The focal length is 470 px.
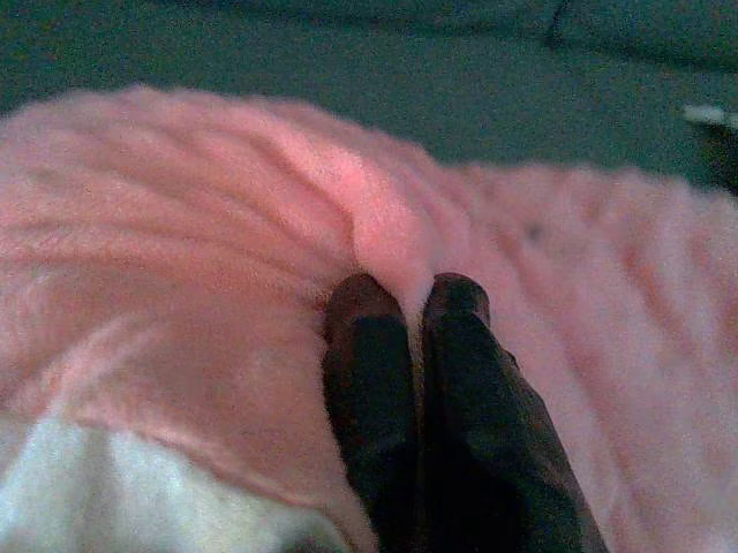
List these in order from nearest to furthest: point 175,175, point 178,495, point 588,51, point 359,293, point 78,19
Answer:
point 178,495, point 359,293, point 175,175, point 78,19, point 588,51

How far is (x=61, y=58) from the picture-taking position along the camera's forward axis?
271 mm

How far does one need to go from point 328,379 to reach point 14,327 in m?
0.045

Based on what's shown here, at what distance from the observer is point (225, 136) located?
11.6 centimetres

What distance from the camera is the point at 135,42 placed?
0.293m

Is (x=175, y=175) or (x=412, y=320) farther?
(x=175, y=175)

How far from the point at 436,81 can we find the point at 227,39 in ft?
0.489

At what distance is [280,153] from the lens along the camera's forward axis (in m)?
0.111

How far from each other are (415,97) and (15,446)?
12.28 inches

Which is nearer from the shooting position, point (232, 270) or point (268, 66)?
point (232, 270)

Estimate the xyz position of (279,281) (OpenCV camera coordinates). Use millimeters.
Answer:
(-19, 1, 91)

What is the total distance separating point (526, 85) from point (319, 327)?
0.351 m

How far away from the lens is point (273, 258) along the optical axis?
94 millimetres

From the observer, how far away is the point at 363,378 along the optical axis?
6.2 centimetres

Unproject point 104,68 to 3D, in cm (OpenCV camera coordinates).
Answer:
(-16.1, -12.4, 27.3)

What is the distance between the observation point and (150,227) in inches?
3.57

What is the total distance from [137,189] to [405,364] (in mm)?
70

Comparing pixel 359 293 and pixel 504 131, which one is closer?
pixel 359 293

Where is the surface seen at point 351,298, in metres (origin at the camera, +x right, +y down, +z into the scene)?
(-0.004, 0.004, 0.077)

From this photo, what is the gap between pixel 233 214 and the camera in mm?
100

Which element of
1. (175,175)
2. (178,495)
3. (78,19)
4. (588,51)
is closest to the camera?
(178,495)

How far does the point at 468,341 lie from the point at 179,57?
0.305 m

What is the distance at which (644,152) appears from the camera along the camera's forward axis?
1.121ft
